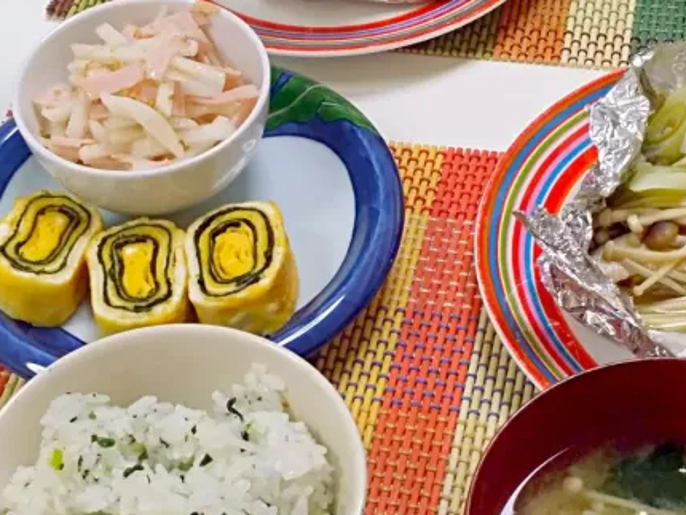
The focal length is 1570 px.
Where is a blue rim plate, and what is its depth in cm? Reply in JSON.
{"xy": [283, 120], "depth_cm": 58.1}
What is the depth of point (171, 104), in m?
0.55
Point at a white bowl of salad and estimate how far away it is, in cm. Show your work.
Pixel: (144, 104)
Edges: (19, 126), (265, 78)
Span in the image = sqrt((265 - 19)^2 + (126 - 78)^2) = 251 px
Actual span: about 8.8 cm
Depth = focal length * actual span / span in the image = 1570 * 8.8 / 251 = 55.0 cm
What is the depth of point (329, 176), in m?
0.56
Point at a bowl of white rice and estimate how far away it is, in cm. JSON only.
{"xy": [165, 504], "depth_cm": 42.3}
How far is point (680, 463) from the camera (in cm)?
44.6
